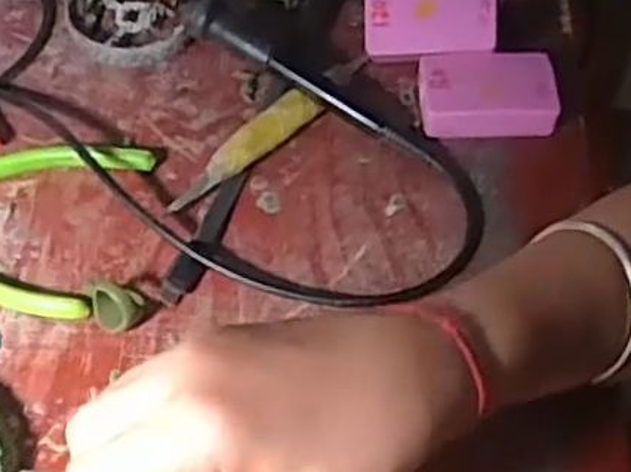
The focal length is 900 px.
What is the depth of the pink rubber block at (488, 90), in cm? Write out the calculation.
Edges: (418, 97), (559, 94)
Actual span ~ 7.4 cm
Span in the image = sqrt((559 - 418)**2 + (97 - 94)**2) = 141 px
Distance from the camera = focal length * actual span / span in the image = 900 * 7.4 / 141 = 47.2 cm
